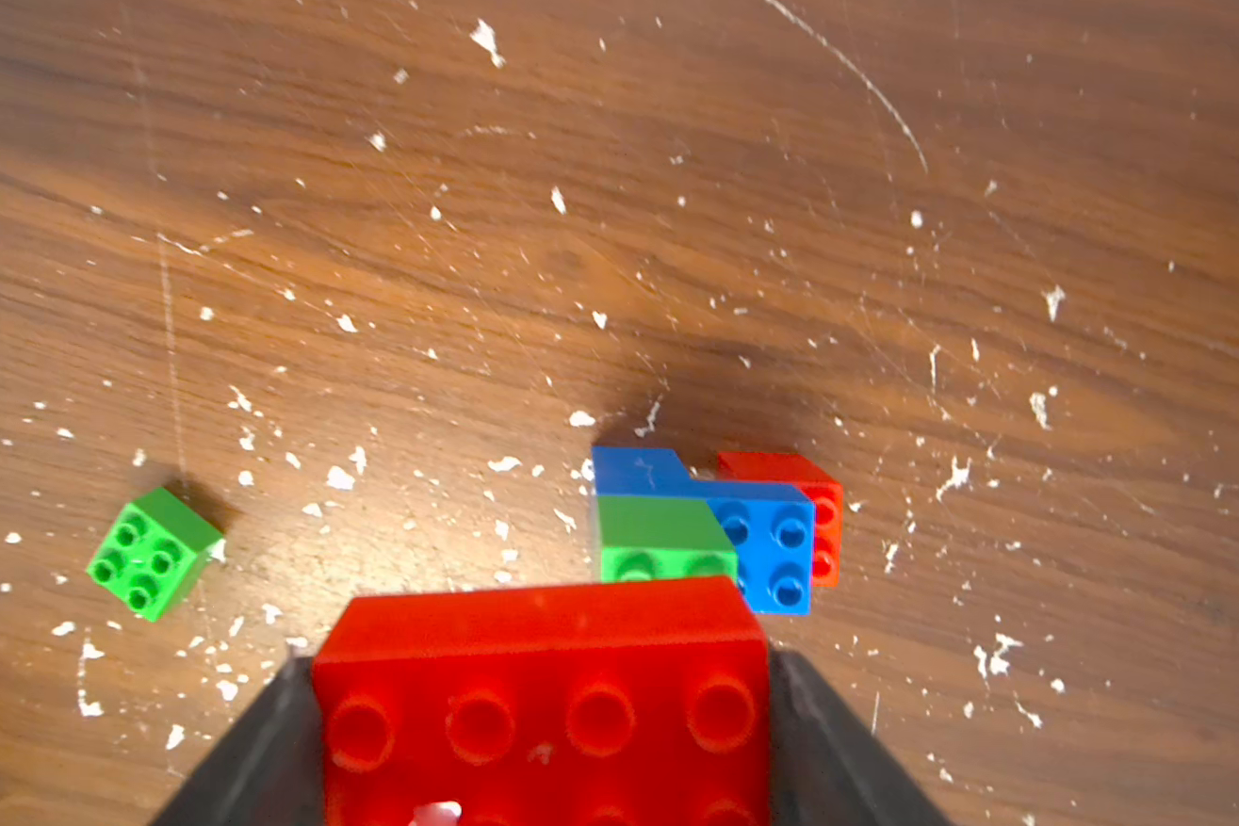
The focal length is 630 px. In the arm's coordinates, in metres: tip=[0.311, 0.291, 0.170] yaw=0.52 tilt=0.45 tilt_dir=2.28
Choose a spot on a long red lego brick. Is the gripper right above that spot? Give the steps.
Long red lego brick: at (543, 707)
Spot straight below the gripper: (530, 699)
Offset right in the image ≈ 0.003 m
Offset up in the image ≈ 0.007 m
Image right, in the arm's axes = (cos(yaw), sin(yaw)) = (cos(0.52), sin(0.52)) = (0.868, 0.497)
Image up, in the arm's axes = (-sin(yaw), cos(yaw)) = (-0.497, 0.868)
Move = offset right × image right + offset up × image up = 0.003 × (0.868, 0.497) + 0.007 × (-0.497, 0.868) = (-0.001, 0.008) m
Target = tip + move = (0.311, 0.291) + (-0.001, 0.008) = (0.310, 0.299) m
Distance to move = √((-0.001)² + 0.008²) = 0.008 m
Lined up (within 0.02 m)? 0.008 < 0.02, so yes
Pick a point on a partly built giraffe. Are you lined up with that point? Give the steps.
Partly built giraffe: at (707, 530)
Spot straight below the gripper: (530, 699)
Offset right in the image ≈ 0.039 m
Offset up in the image ≈ 0.005 m
Image right, in the arm's axes = (cos(yaw), sin(yaw)) = (cos(0.52), sin(0.52)) = (0.868, 0.497)
Image up, in the arm's axes = (-sin(yaw), cos(yaw)) = (-0.497, 0.868)
Move = offset right × image right + offset up × image up = 0.039 × (0.868, 0.497) + 0.005 × (-0.497, 0.868) = (0.031, 0.024) m
Target = tip + move = (0.311, 0.291) + (0.031, 0.024) = (0.342, 0.315) m
Distance to move = √(0.031² + 0.024²) = 0.039 m
Lined up (within 0.02 m)? 0.039 ≥ 0.02, so no
